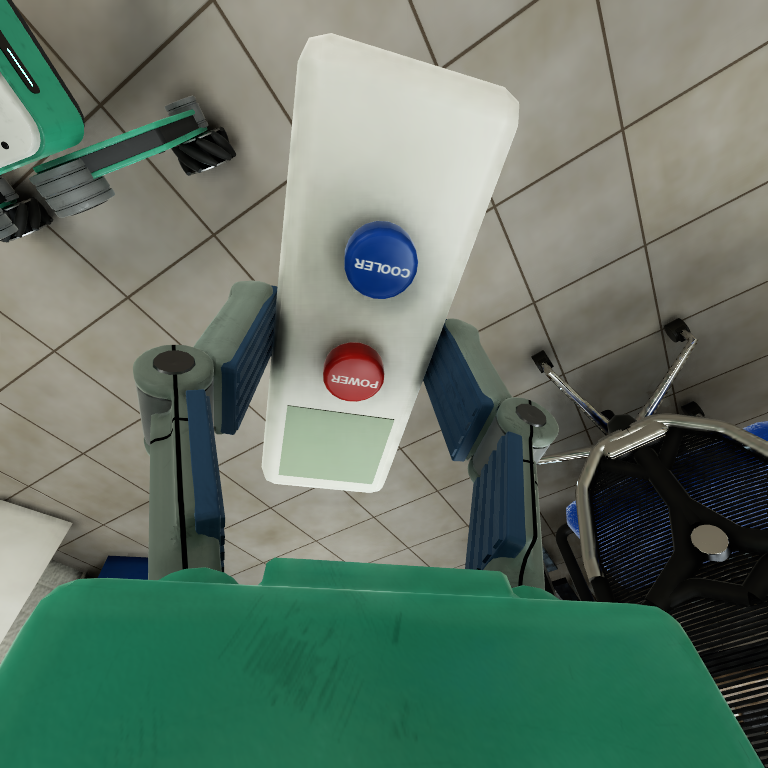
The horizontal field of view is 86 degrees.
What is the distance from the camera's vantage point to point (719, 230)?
1050 millimetres

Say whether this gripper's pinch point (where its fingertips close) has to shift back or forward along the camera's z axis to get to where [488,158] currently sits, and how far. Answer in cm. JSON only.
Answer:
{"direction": "back", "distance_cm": 3.3}

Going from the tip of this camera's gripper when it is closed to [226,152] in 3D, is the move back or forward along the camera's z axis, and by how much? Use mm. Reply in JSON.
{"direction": "forward", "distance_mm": 681}

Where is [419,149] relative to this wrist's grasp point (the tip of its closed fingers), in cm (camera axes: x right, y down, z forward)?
(1.6, -4.1, -3.5)

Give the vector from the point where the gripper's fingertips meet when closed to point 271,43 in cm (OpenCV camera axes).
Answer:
(-20.2, -62.6, 64.5)

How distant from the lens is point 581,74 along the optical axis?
0.830 metres

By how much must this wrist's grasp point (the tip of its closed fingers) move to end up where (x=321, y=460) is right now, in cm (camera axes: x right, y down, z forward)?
(-1.4, 3.9, 2.5)

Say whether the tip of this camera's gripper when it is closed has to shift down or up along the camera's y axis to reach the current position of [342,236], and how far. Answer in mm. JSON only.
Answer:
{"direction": "up", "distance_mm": 26}

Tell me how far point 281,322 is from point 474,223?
58 mm

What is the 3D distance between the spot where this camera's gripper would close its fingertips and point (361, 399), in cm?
1.5

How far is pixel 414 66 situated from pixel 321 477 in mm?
128

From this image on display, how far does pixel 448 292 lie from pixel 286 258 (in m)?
0.044

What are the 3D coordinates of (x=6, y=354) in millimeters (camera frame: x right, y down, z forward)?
(-1046, -82, 1142)

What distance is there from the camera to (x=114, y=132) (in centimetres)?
84.1

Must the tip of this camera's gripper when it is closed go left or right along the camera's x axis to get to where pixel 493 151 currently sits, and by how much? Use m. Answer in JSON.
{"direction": "right", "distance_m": 0.033}

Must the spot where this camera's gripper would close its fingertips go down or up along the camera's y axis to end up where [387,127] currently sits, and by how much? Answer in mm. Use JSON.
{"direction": "up", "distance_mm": 44}

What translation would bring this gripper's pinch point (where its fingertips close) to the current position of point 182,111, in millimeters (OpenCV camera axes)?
(-362, -491, 633)

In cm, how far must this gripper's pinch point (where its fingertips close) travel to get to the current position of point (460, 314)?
106.8

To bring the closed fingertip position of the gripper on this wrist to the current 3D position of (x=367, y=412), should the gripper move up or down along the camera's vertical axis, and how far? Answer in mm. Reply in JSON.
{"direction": "down", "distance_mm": 20}

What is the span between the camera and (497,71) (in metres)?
0.819
